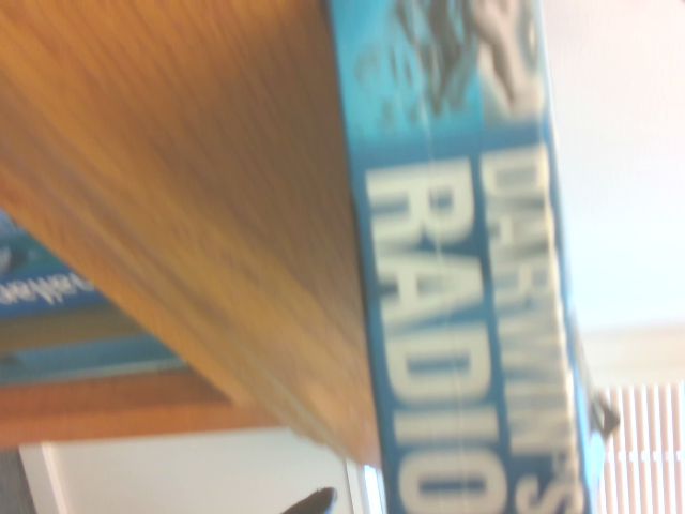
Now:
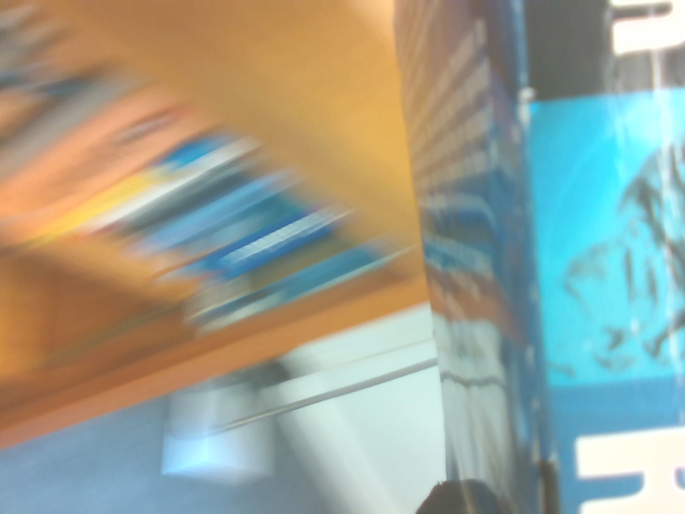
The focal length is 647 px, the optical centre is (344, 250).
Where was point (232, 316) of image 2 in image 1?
out of view
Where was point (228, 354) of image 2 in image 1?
out of view
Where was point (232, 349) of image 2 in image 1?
out of view
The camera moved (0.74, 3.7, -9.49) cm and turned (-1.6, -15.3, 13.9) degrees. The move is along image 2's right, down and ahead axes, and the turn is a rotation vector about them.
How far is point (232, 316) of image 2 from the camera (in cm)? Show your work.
Same point in image 1: out of view, so can't triangulate
Estimated depth ~ 46.9 cm
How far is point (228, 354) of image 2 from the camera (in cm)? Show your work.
Same point in image 1: out of view, so can't triangulate
Estimated depth ~ 46.7 cm
